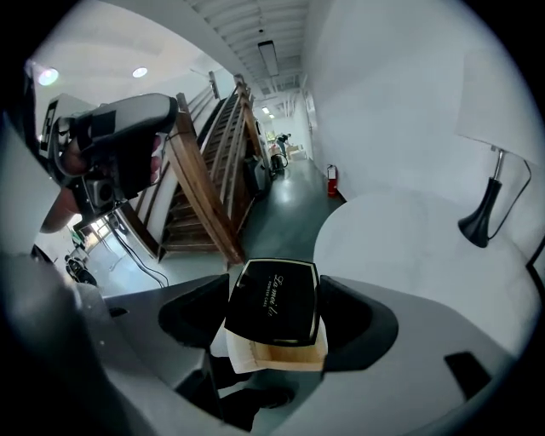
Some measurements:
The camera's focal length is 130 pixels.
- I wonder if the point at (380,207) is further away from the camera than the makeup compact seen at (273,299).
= yes
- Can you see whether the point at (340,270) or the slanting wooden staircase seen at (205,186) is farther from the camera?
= slanting wooden staircase seen at (205,186)
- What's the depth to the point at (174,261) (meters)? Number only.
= 1.394
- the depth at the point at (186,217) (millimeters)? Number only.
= 1683
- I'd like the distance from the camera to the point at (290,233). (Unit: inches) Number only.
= 56.9
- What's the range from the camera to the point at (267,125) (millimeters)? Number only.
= 3974
